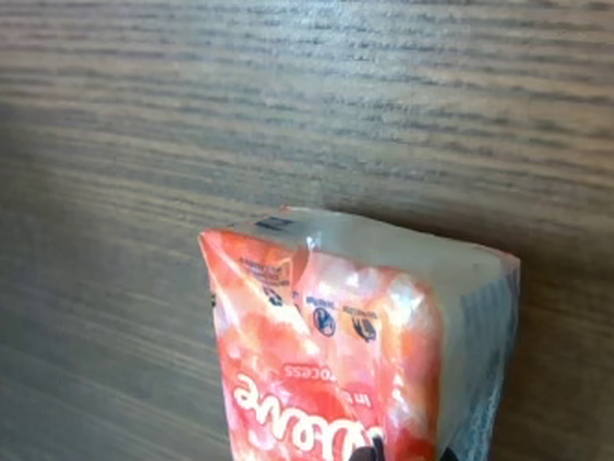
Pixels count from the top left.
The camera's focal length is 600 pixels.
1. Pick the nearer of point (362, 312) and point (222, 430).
point (362, 312)
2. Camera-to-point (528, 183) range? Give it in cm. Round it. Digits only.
10
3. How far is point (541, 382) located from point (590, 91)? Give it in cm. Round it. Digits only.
5
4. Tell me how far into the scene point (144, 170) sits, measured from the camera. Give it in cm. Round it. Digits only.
16
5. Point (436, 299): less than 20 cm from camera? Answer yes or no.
yes
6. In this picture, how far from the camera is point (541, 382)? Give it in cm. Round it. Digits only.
11
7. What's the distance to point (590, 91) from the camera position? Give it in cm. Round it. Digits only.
9
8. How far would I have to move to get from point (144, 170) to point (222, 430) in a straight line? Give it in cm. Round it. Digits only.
7
